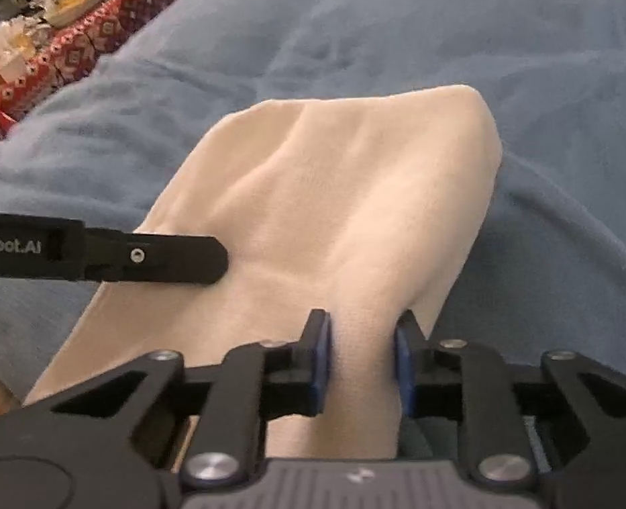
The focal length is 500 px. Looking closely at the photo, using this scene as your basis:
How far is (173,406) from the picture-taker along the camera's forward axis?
8.0 cm

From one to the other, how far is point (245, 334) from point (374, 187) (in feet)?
0.210

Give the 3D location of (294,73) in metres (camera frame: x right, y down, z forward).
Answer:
(-0.019, -0.160, 0.424)

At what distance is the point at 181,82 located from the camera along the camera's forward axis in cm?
43.6

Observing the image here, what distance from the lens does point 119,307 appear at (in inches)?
6.80

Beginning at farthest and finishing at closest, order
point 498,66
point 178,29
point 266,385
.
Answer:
1. point 178,29
2. point 498,66
3. point 266,385

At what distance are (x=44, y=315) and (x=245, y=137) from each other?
16.8cm

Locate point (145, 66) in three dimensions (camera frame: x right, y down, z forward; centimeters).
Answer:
(-17.9, -19.1, 47.7)

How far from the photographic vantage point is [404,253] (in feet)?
0.443

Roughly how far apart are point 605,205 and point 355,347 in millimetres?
147

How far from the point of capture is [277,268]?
6.63 inches

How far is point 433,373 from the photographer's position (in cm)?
9.2

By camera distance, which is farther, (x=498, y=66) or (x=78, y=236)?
(x=498, y=66)

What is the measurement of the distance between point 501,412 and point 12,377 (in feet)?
0.917

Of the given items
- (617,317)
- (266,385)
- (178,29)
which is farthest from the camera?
(178,29)

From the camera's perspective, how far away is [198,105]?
0.403 m

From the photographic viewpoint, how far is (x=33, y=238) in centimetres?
12.4

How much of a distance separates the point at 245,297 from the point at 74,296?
0.497 ft

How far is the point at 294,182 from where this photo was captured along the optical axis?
0.581 ft

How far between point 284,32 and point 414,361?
453 millimetres

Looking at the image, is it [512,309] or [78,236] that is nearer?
[78,236]

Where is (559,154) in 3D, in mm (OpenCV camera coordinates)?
(127, -50, 232)

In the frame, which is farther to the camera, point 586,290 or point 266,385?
point 586,290
